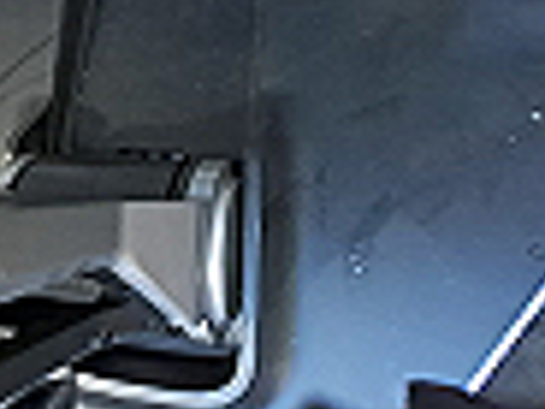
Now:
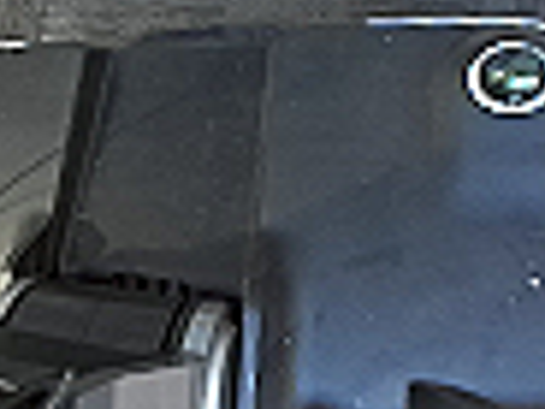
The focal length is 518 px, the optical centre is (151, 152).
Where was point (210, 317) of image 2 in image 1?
[210, 174]
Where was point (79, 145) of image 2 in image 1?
[74, 28]
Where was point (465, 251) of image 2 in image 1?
[466, 94]
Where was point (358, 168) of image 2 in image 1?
[359, 23]
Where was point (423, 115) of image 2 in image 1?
out of view
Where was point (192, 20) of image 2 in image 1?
out of view
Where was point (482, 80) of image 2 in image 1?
out of view
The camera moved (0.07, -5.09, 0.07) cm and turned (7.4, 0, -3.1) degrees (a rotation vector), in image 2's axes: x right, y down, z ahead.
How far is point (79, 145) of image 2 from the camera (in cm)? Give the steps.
Match in image 1: (74, 28)
Lens distortion: small
Without the rotation = (74, 28) rotated by (-7.4, 0, 3.1) degrees = (81, 93)
Shift in y = 93 - 145 = -52 px
Pixels from centre = 93 - 152 = -59 px
Depth = (focal length * move down - pixels from centre * move ahead) / shift = (518 * (-5.09) - (-59) * 0.07) / (-52) = (-2636.62 - (-4.13)) / (-52) = -2632.49 / (-52) = 50.6 cm
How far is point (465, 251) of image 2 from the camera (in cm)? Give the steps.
Match in image 1: (466, 94)
Lens distortion: small
Without the rotation = (466, 94) rotated by (-7.4, 0, 3.1) degrees = (466, 178)
Shift in y = 178 - 251 = -73 px
Pixels from centre = 178 - 152 = 26 px
Depth = (focal length * move down - pixels from centre * move ahead) / shift = (518 * (-5.09) - 26 * 0.07) / (-73) = (-2636.62 - 1.82) / (-73) = -2638.44 / (-73) = 36.1 cm
